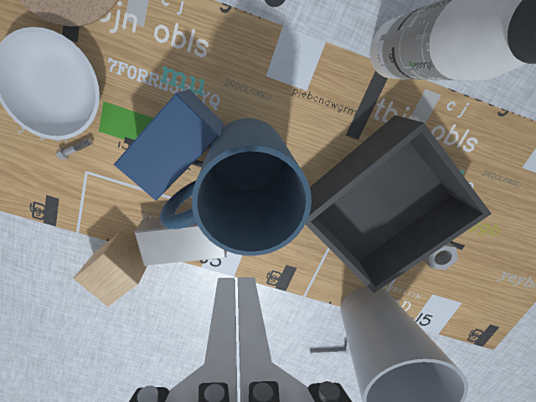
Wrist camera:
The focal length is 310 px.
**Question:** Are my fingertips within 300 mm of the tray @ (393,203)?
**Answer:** Yes

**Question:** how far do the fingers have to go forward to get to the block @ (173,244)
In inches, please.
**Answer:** 5.9 in

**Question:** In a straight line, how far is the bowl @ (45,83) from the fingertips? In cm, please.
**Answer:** 24.3 cm

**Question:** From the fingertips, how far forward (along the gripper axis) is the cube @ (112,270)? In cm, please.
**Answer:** 13.7 cm

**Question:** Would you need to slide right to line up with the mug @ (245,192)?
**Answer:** Yes

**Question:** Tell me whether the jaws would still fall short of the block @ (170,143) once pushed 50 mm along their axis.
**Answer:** Yes

